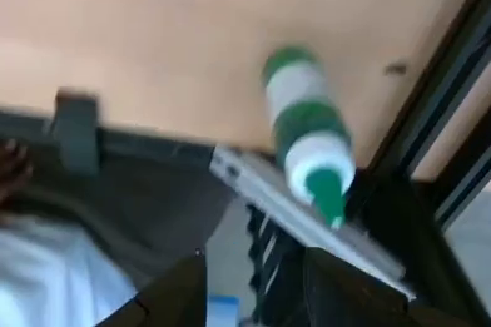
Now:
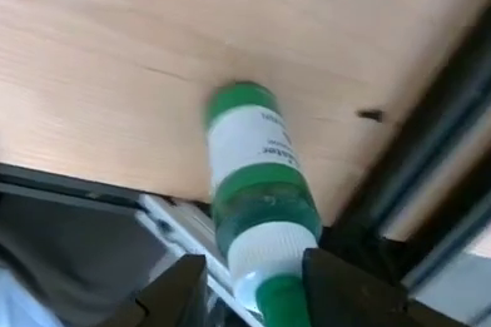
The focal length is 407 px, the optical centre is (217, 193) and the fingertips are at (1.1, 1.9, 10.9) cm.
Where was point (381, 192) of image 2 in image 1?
[407, 134]
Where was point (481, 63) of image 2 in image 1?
[484, 15]
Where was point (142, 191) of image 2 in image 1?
[216, 142]
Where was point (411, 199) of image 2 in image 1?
[432, 139]
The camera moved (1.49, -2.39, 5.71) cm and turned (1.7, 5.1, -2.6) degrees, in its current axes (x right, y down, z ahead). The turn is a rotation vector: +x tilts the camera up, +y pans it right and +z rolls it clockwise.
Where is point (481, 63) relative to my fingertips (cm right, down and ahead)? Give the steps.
In image 1: (484, 15)
Lens distortion: small
Corrected for the turn = (484, 15) rotated by (-1.7, -5.1, 2.6) degrees = (439, 49)
Shift in x = 439 - 481 = -42 px
Pixels from centre = 439 - 217 = 222 px
Depth = (focal length · move right - pixels from centre · move ahead) / shift = (407 · 1.49 - 222 · 5.71) / (-42) = (606.43 - 1267.62) / (-42) = -661.19 / (-42) = 15.7 cm
Right of the camera ≈ 10.3 cm
Down from the camera ≈ -5.1 cm
From the fingertips = (right, down, depth) - fingertips = (10.3, -5.1, 15.7) - (1.1, 1.9, 10.9) = (9.2, -7.0, 4.8) cm
If I closed now, would that point be between the fingertips? no
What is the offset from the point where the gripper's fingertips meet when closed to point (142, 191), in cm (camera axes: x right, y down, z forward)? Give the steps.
In image 1: (216, 142)
Lens distortion: small
Corrected for the turn = (216, 142) rotated by (-1.7, -5.1, 2.6) degrees = (182, 153)
Shift in x = 182 - 142 = 40 px
Pixels from centre = 182 - 217 = -35 px
Depth = (focal length · move right - pixels from centre · move ahead) / shift = (407 · 1.49 - (-35) · 5.71) / 40 = (606.43 - (-199.85)) / 40 = 806.28 / 40 = 20.2 cm
Right of the camera = (x - centre x) · depth / focal length = (142 - 217) · 20.2 / 407 = -3.7 cm
Down from the camera = (y - centre y) · depth / focal length = (191 - 193) · 20.2 / 407 = -0.1 cm
From the fingertips = (right, down, depth) - fingertips = (-3.7, -0.1, 20.2) - (1.1, 1.9, 10.9) = (-4.8, -2.0, 9.3) cm
If I closed now, would that point be between the fingertips? no
